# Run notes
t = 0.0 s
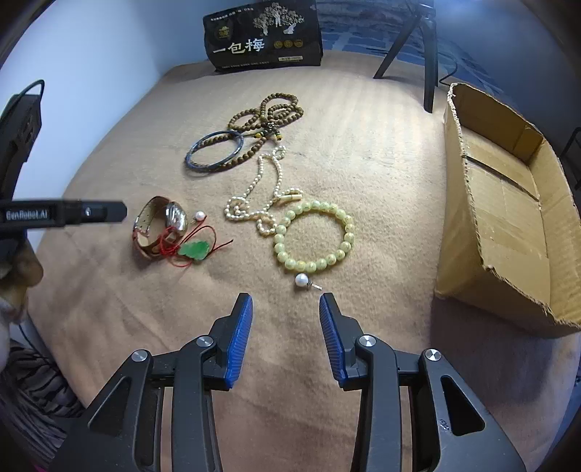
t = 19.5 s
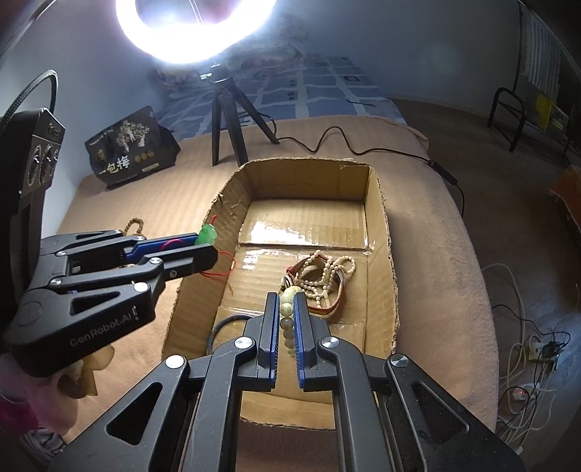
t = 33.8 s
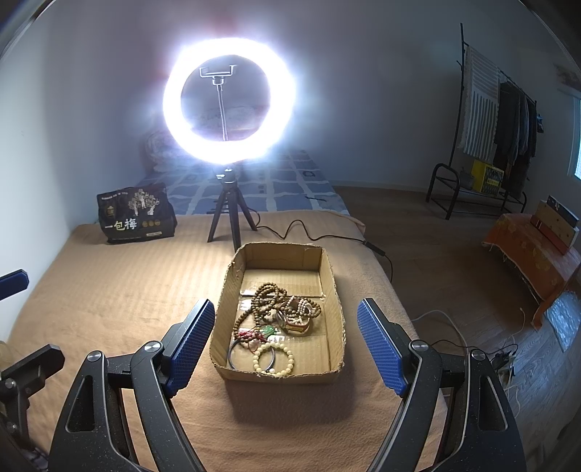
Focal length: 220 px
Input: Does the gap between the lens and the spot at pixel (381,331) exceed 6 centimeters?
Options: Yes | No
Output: Yes
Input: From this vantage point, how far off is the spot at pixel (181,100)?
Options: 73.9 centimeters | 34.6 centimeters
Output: 34.6 centimeters
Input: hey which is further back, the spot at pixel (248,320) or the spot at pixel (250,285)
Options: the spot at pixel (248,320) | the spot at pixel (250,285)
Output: the spot at pixel (250,285)
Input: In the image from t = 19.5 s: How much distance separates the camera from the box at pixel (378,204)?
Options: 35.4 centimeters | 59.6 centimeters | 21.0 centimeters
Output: 21.0 centimeters
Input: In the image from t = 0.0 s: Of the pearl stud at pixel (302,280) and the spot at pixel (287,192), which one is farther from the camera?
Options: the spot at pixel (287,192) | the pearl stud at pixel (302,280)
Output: the spot at pixel (287,192)
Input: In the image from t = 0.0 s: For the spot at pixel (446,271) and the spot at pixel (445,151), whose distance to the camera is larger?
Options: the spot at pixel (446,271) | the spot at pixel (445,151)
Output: the spot at pixel (445,151)
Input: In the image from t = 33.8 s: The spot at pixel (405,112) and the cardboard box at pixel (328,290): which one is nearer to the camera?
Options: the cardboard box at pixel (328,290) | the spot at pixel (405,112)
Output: the cardboard box at pixel (328,290)
